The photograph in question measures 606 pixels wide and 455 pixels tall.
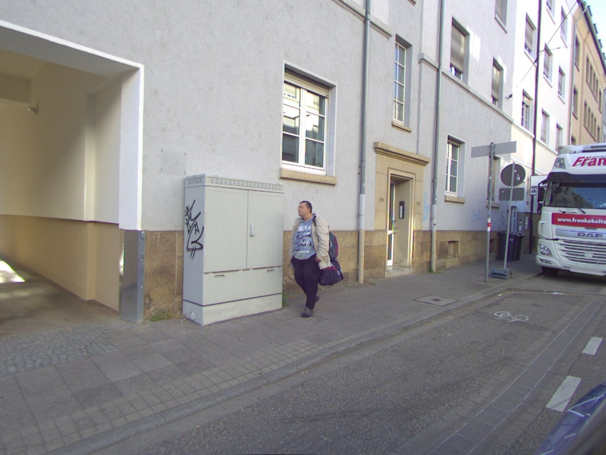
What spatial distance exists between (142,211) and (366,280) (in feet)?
17.0

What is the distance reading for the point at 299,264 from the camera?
5467mm

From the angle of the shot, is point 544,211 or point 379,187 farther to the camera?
point 544,211

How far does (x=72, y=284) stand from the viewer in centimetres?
619

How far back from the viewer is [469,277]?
937cm

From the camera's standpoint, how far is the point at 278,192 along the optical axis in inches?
218

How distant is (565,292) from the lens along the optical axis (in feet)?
28.0

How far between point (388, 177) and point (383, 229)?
1171mm

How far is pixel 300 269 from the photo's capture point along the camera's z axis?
550 cm

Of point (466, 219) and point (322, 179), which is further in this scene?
point (466, 219)

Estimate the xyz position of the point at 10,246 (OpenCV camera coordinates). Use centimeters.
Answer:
(-833, 52, 1017)

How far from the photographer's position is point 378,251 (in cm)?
863

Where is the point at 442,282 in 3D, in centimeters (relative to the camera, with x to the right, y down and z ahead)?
(310, 117, 861)

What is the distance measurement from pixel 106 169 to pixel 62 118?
211 centimetres

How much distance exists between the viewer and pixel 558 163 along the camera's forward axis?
36.2 ft

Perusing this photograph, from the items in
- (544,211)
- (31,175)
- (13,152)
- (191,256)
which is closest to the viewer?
(191,256)

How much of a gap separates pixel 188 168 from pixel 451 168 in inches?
371

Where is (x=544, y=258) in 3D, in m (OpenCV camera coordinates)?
(6.75, 0.82, 11.06)

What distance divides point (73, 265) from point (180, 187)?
111 inches

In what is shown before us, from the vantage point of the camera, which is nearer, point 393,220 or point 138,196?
point 138,196

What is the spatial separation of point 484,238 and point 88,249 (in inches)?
501

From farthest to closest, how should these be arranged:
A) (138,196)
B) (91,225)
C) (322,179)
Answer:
(322,179) > (91,225) > (138,196)

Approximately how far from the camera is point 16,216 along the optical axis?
9486 mm
